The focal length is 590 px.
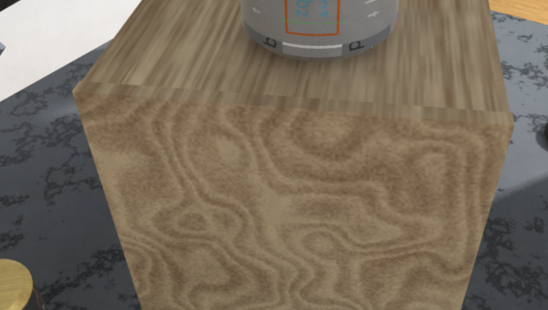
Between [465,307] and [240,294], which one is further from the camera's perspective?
[465,307]

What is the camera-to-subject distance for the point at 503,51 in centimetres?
74.9

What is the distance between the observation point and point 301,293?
12.68 inches

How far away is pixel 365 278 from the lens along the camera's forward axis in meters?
0.304

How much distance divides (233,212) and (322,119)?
0.075m

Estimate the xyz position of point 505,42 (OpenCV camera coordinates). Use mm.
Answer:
(299, -145, 764)

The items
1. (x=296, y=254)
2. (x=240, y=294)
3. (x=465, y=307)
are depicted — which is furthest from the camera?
(x=465, y=307)

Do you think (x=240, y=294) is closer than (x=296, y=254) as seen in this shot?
No

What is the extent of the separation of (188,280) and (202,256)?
0.99 inches

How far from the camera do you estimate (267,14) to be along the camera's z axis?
9.98 inches

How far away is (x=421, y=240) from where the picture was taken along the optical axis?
0.910 ft

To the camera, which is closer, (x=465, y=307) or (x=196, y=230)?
(x=196, y=230)

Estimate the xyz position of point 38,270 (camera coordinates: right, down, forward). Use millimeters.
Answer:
(-204, 100, 514)

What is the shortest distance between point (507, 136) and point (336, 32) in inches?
3.18

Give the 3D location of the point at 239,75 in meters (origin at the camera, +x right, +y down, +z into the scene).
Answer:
(-0.015, -0.035, 0.260)

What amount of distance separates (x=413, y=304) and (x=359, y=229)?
0.206 ft

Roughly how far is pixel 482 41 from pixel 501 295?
0.905ft

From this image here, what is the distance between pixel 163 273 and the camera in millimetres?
333

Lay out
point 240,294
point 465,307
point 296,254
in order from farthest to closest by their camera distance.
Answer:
point 465,307
point 240,294
point 296,254

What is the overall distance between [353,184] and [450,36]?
0.085 m

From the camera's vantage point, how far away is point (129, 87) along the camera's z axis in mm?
256

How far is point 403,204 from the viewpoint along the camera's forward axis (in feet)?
0.867

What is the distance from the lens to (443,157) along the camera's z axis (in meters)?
0.243
